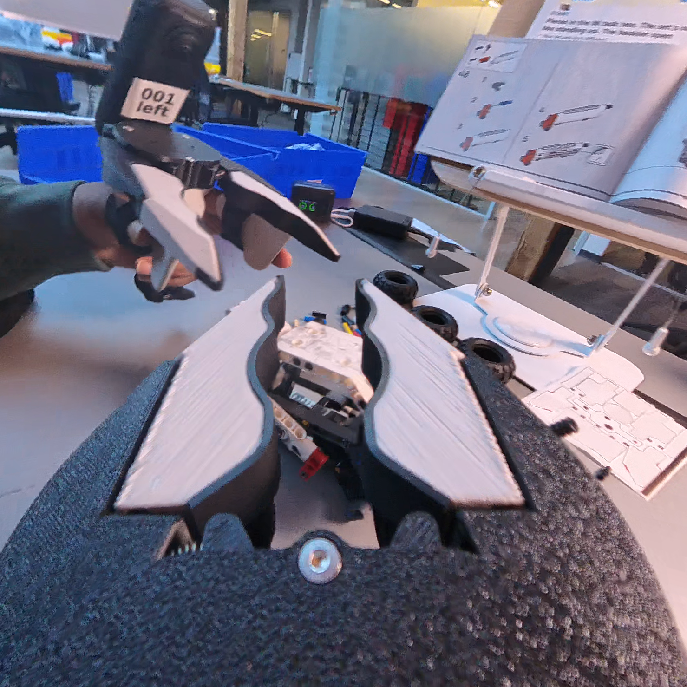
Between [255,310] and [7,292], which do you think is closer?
[255,310]

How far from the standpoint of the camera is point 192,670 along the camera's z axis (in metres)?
0.044

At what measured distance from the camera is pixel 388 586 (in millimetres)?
52

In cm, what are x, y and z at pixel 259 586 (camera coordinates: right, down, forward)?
(-1.1, 3.2, 5.1)

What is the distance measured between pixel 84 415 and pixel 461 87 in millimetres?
457

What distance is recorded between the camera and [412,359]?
9.6cm

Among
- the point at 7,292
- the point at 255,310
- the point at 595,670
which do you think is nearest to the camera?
the point at 595,670

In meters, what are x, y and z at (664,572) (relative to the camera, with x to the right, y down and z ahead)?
(0.190, 0.134, 0.244)

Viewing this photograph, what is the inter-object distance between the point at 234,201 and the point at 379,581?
0.260m

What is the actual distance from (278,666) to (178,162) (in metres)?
0.263

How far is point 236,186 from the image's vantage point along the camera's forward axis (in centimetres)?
25.1

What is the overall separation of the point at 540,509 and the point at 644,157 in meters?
0.357

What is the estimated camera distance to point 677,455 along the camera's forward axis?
328mm

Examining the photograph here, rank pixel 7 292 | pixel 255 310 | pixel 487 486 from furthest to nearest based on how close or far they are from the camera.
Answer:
pixel 7 292, pixel 255 310, pixel 487 486

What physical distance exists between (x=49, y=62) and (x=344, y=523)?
320.2 cm

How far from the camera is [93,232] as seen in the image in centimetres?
25.2

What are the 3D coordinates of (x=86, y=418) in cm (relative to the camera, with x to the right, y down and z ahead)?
(-16.9, 4.8, 23.8)

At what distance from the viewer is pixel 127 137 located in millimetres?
219

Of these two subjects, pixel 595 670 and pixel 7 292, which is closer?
pixel 595 670

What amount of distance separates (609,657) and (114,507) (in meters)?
0.071

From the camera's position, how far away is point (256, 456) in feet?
0.232

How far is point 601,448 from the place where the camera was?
1.045ft
